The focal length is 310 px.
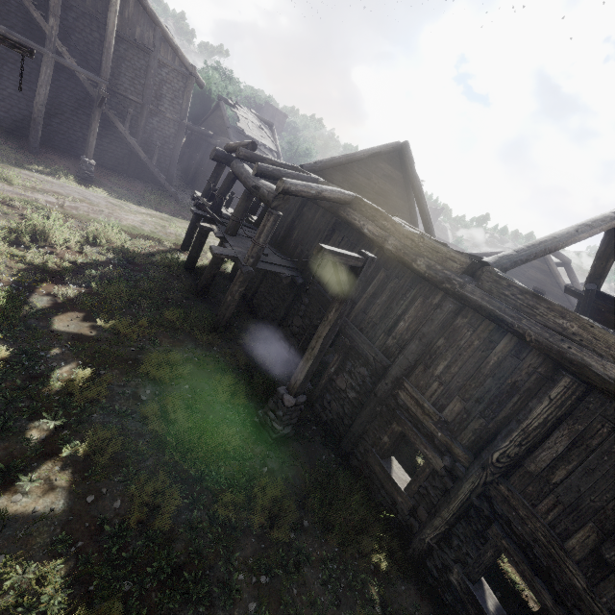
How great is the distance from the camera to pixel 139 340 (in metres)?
8.16

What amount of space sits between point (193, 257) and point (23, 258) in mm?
5490

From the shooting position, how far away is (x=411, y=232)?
765cm

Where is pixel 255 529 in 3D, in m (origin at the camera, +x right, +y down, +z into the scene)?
(-0.90, 3.84, 5.31)

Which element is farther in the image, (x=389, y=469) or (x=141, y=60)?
(x=141, y=60)

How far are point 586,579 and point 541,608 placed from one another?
3.11 feet

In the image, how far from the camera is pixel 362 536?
233 inches

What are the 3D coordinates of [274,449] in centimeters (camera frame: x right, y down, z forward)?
(-75, 321, 696)

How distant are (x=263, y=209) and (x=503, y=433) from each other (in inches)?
466

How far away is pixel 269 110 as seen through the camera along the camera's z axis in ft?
147

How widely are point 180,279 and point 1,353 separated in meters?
6.81

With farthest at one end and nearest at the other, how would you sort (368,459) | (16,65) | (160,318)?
1. (16,65)
2. (160,318)
3. (368,459)

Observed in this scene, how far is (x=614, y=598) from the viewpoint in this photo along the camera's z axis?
4.08 meters

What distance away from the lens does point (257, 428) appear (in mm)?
7406

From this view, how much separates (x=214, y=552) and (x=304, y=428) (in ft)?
11.9

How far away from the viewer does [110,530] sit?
174 inches

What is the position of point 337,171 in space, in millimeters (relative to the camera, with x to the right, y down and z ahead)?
(1380, -6201, 14023)

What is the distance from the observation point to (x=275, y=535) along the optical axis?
5426mm

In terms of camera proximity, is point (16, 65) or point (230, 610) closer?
point (230, 610)

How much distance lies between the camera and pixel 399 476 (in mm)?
6812

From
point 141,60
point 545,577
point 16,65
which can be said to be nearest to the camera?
point 545,577

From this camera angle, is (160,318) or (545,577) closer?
(545,577)

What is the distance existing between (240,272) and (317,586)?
7.46m
